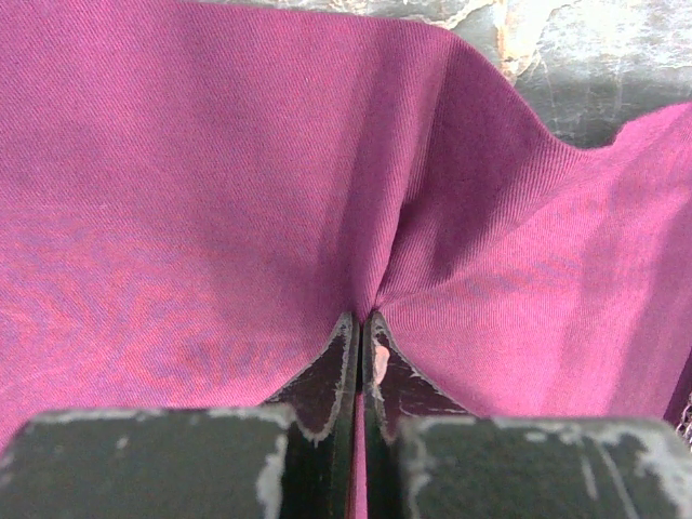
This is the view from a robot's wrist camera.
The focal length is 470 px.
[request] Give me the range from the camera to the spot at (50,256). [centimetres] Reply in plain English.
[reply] In camera coordinates, the spot at (50,256) has a depth of 13.3 cm.
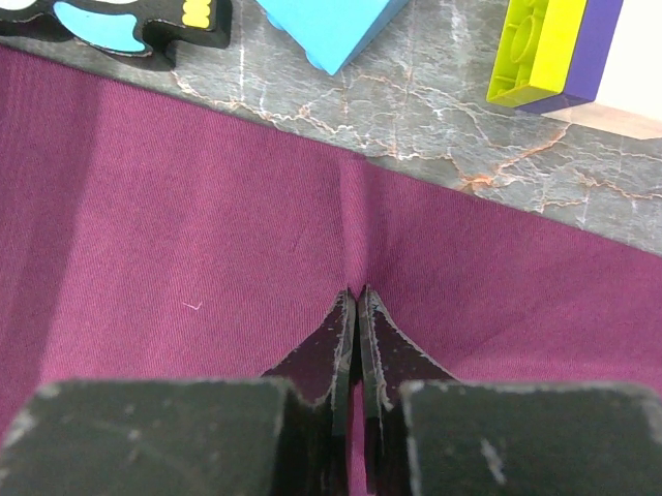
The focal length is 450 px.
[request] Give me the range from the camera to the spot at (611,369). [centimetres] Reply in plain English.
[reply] In camera coordinates, the spot at (611,369) has a depth of 16.1 cm.
